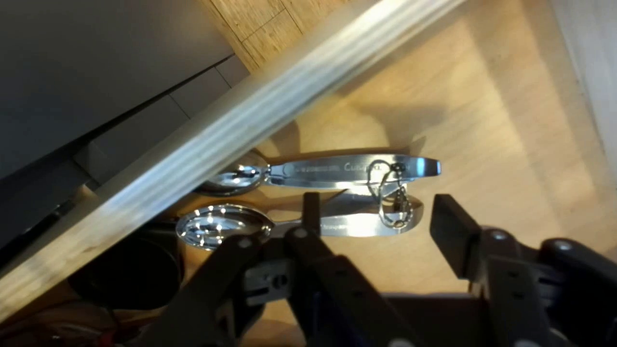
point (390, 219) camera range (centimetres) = 20
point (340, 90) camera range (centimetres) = 18
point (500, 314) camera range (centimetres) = 8
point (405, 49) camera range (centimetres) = 18
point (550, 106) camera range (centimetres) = 19
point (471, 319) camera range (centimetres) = 9
